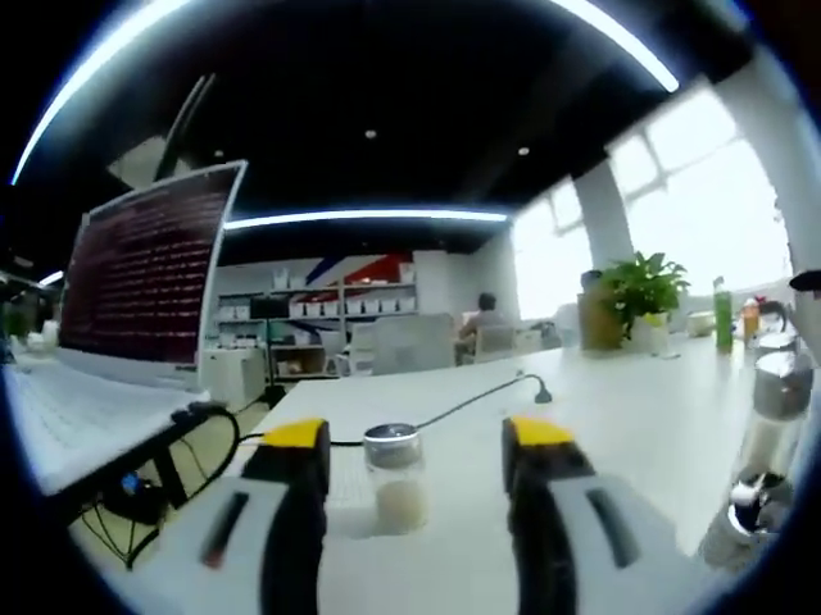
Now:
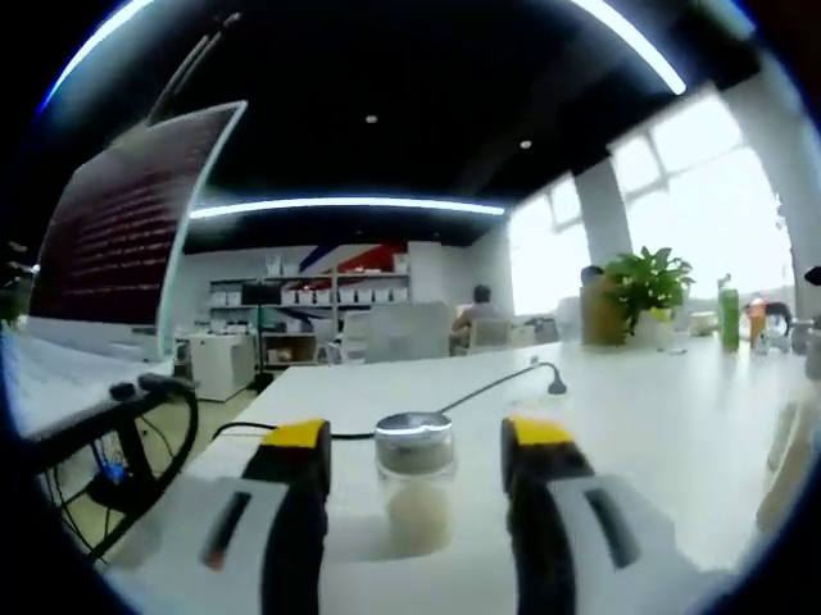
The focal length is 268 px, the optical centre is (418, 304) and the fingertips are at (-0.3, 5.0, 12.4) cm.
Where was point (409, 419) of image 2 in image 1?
[389, 430]
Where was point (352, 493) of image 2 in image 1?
[350, 492]
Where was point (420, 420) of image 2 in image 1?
[396, 431]
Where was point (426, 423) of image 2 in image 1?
[401, 433]
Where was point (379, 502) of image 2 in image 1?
[374, 497]
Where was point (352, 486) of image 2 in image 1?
[349, 485]
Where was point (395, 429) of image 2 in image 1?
[379, 438]
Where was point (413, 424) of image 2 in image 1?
[392, 434]
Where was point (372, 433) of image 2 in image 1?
[362, 441]
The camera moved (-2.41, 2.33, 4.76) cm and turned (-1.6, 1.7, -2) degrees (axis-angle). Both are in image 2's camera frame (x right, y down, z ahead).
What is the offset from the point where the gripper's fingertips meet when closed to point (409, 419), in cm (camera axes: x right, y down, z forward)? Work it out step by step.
Same point in image 1: (389, 430)
Lens distortion: small
Corrected for the turn = (389, 430) rotated by (1.6, -1.7, 2) degrees = (377, 420)
Disparity in x = 377 - 409 = -32 px
Pixels from centre = 377 - 418 = -41 px
Depth = (focal length * move right - pixels from centre * move ahead) / disparity = (268 * (-2.41) - (-41) * 4.76) / (-32) = (-645.88 - (-195.16)) / (-32) = -450.72 / (-32) = 14.1 cm
Right of the camera ≈ -0.5 cm
Down from the camera ≈ 6.5 cm
From the fingertips = (right, down, depth) - fingertips = (-0.5, 6.5, 14.1) - (-0.3, 5.0, 12.4) = (-0.2, 1.5, 1.7) cm
Would closing now pinch that exact spot? no
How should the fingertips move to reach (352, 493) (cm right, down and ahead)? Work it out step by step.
Same point in image 1: (350, 492)
Lens distortion: too large to triangulate
Depth ≈ 17.9 cm
Right of the camera ≈ -5.6 cm
Down from the camera ≈ 16.0 cm
From the fingertips = (right, down, depth) - fingertips = (-5.6, 16.0, 17.9) - (-0.3, 5.0, 12.4) = (-5.3, 11.0, 5.5) cm
Would closing now pinch that exact spot? no
